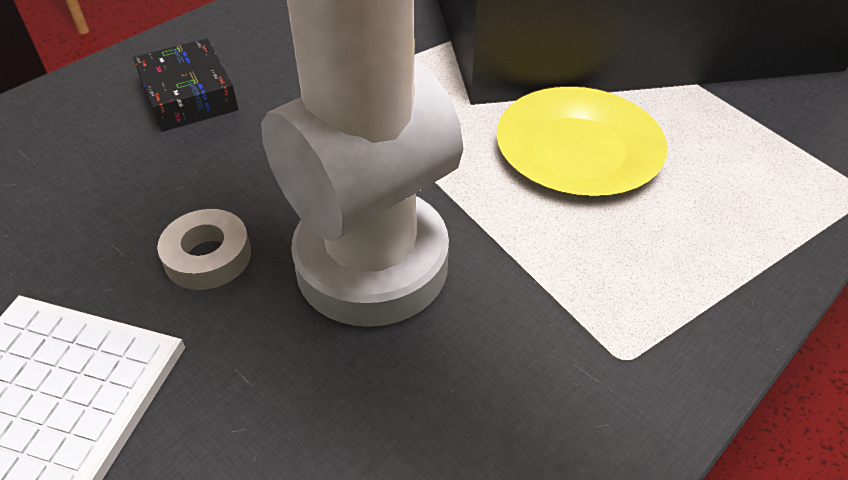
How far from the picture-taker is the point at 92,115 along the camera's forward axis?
2.185 ft

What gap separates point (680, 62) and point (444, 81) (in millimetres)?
224

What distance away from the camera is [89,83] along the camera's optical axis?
2.297 feet

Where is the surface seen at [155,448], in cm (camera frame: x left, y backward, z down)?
(16.6, -44.1, 12.9)

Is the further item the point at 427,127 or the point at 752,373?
the point at 752,373

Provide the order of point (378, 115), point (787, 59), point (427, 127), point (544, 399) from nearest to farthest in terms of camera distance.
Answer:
1. point (378, 115)
2. point (427, 127)
3. point (544, 399)
4. point (787, 59)

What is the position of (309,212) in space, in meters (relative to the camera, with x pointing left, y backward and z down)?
(0.072, -0.448, -0.017)

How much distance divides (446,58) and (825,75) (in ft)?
1.24

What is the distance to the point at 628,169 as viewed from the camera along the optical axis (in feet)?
1.96

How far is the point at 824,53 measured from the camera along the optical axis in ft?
2.26

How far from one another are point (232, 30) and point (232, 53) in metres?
0.04

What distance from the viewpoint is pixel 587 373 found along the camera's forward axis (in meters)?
0.48

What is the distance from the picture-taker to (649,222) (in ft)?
1.86

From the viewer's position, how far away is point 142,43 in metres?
0.75

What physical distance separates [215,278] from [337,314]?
0.324ft

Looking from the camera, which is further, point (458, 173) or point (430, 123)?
point (458, 173)

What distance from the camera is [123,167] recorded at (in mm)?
617
